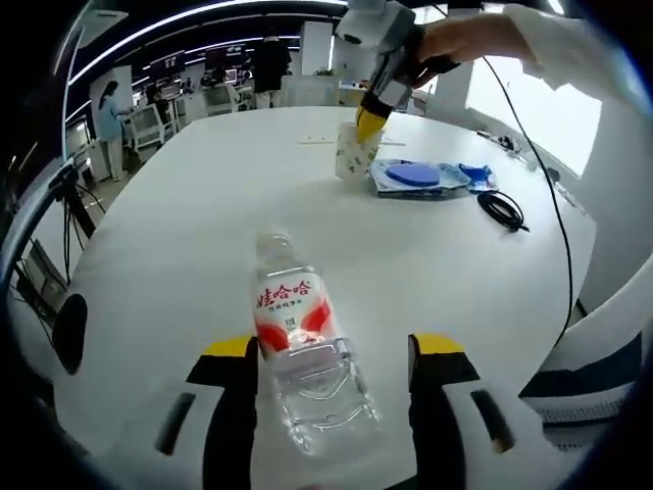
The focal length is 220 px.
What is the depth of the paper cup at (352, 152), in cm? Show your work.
True size ≈ 5.3 cm
Edges: (336, 148), (374, 158)
Size in pixels = √((374 − 336)² + (158 − 148)²) = 39 px
Distance = focal length × true size ÷ size in pixels = 220 × 5.3 ÷ 39 = 29.9 cm
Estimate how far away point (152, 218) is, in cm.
24.0
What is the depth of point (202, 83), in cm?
171.2
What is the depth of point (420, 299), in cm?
18.9
